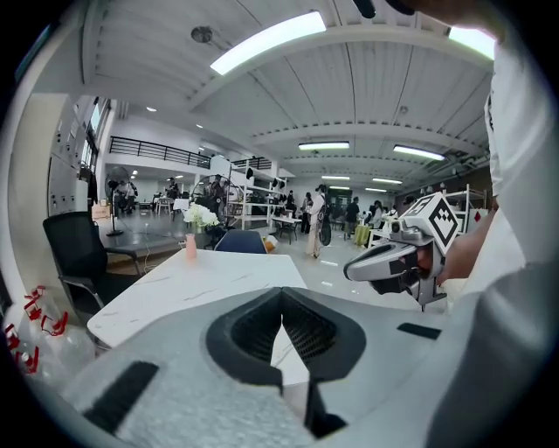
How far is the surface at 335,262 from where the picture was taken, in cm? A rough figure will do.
The depth is 261 cm.
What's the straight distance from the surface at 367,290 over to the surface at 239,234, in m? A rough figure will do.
About 2.01 m apart.
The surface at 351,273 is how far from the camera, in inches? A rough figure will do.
Close to 7 in.
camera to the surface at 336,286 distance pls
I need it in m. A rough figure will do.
Roughly 1.80 m.
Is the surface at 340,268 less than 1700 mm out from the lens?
No.
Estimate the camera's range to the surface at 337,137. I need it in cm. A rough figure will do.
Estimated at 283 cm.
